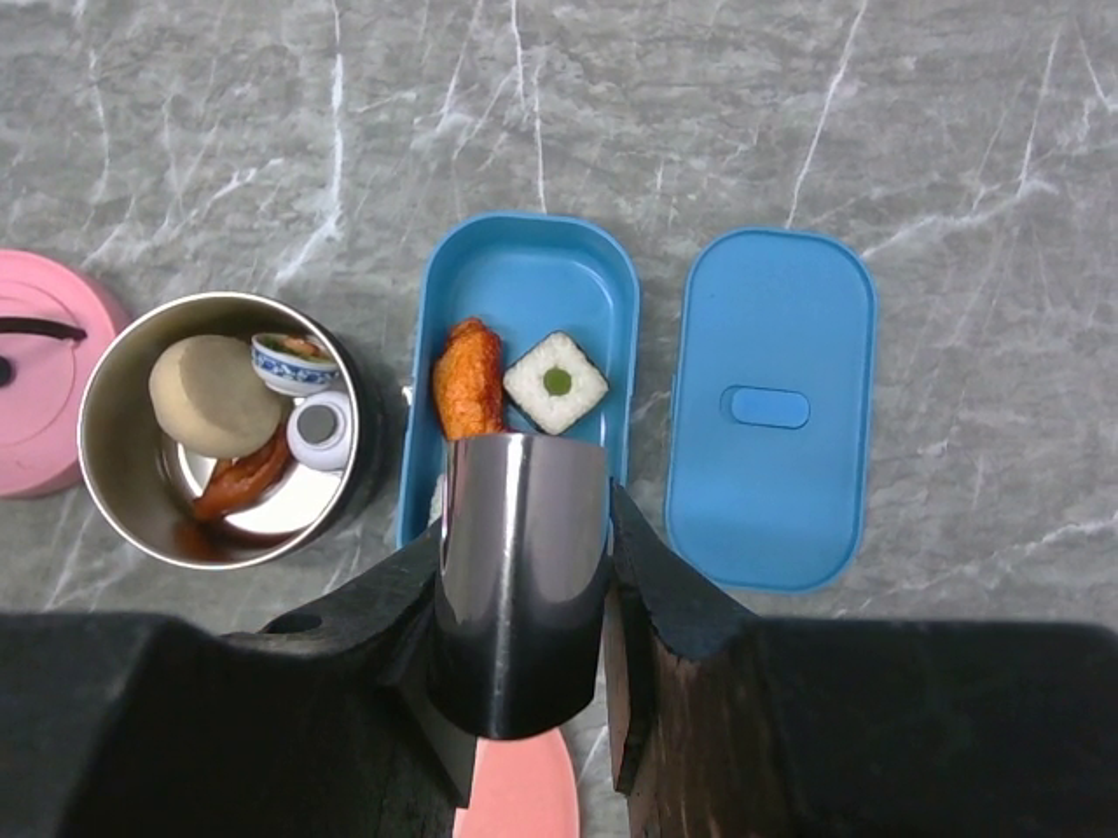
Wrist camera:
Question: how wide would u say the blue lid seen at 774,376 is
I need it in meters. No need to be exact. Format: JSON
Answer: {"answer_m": 0.10}

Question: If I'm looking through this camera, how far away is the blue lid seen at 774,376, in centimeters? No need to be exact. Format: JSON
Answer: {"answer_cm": 36}

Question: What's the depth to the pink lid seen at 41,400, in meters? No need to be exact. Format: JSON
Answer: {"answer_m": 0.33}

